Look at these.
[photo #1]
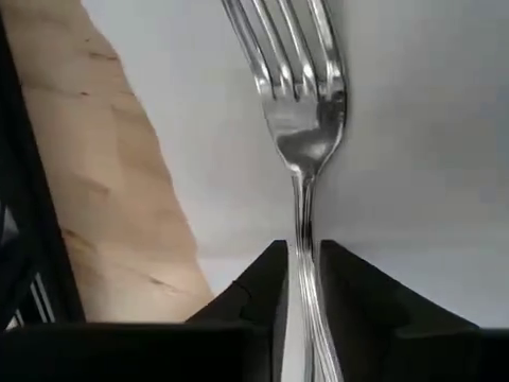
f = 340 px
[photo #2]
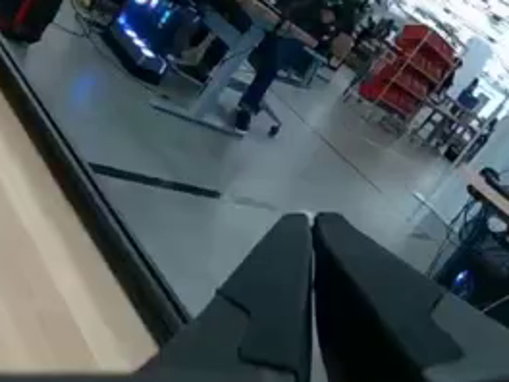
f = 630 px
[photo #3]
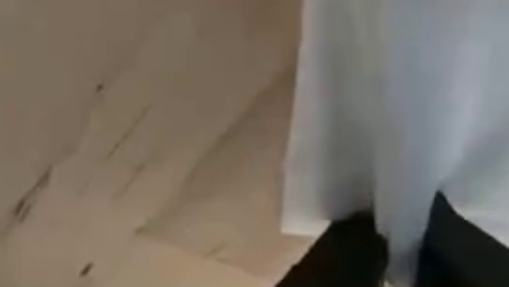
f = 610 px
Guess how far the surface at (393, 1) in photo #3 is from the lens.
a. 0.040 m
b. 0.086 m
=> b
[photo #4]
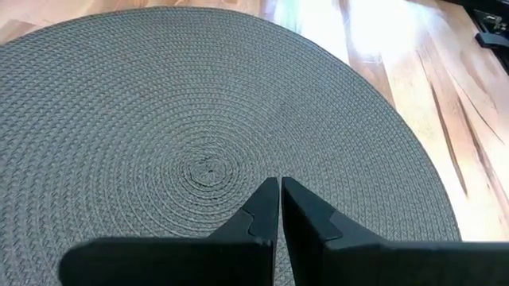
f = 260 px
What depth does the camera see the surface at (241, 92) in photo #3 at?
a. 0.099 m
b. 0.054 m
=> a
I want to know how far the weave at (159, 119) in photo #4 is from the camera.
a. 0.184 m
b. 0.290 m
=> a
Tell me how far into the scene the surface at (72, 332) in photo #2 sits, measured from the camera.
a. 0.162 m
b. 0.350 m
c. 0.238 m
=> b
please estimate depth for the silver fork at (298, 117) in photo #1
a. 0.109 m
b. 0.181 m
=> a
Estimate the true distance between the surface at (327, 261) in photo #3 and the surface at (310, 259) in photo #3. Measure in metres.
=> 0.002 m
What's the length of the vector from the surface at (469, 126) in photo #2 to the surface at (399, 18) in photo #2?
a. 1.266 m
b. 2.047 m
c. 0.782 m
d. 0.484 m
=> c
